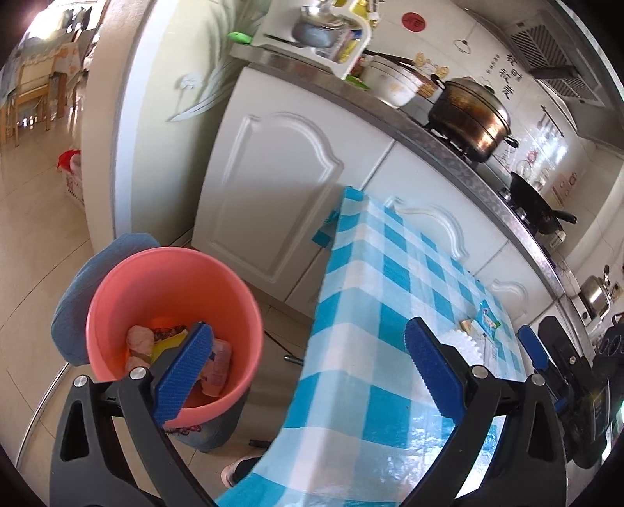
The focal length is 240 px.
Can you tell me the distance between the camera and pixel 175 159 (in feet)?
1.853

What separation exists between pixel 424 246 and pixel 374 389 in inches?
15.29

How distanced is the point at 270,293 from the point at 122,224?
53.5 centimetres

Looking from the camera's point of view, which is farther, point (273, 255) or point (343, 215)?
point (273, 255)

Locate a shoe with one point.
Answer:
[238,468]

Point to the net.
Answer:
[466, 343]

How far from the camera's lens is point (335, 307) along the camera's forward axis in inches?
10.47

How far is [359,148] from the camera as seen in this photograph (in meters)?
0.486

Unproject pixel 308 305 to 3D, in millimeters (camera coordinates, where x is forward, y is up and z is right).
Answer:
(808, -176, 1)

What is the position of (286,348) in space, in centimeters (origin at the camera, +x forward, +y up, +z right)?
(81.5, -33.7, -8.1)

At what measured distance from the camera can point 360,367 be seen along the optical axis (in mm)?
199

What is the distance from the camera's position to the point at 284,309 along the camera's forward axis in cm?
88.1

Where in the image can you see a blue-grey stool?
(70, 312)

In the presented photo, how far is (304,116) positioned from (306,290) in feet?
1.699

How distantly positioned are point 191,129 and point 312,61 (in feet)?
1.235

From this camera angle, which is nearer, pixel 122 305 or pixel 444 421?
pixel 444 421

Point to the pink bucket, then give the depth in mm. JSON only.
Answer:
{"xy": [117, 273], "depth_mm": 221}

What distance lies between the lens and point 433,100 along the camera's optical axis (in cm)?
73.4

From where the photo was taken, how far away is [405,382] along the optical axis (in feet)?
0.685

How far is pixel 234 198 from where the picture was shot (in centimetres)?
64.5

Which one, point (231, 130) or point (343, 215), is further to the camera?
point (231, 130)
